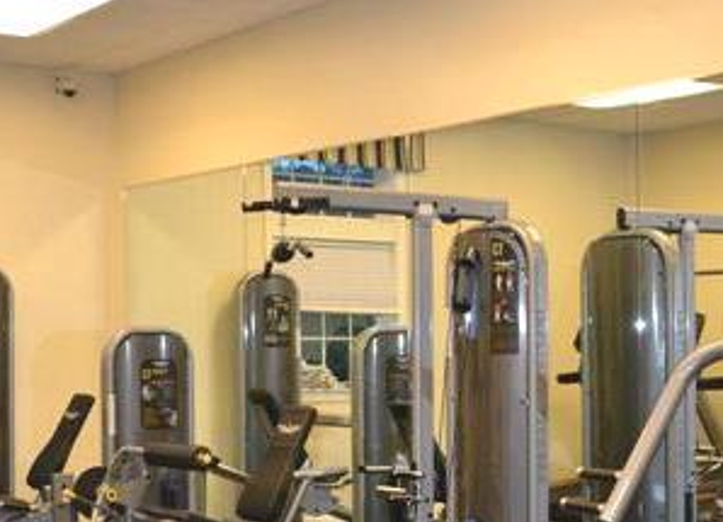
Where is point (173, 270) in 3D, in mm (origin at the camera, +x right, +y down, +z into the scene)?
(-1055, 55, 7680)

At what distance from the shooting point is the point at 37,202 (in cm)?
802

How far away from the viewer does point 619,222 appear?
17.2ft

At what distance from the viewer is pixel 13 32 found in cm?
711

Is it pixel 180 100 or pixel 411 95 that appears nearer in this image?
pixel 411 95

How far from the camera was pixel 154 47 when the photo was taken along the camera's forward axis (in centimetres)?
758

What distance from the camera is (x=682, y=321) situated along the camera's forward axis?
522 centimetres

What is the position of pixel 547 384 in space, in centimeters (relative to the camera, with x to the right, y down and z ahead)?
(65, 43, 481)

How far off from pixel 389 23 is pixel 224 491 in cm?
251

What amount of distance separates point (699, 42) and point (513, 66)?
900 millimetres

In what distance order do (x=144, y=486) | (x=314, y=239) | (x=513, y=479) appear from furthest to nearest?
(x=314, y=239) > (x=144, y=486) > (x=513, y=479)

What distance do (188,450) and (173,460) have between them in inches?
2.6

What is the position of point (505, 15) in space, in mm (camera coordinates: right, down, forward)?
(585, -994, 5620)

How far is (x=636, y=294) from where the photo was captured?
5.28 m

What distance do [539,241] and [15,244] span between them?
4086mm

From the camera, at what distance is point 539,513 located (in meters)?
4.74

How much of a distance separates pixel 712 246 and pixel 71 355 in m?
4.27

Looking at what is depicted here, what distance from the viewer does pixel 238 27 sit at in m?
7.15

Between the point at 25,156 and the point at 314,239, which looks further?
the point at 25,156

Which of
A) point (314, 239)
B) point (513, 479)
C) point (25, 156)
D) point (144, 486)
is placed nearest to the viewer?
point (513, 479)

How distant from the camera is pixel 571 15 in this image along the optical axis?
5.33 metres

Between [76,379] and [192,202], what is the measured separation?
139 cm
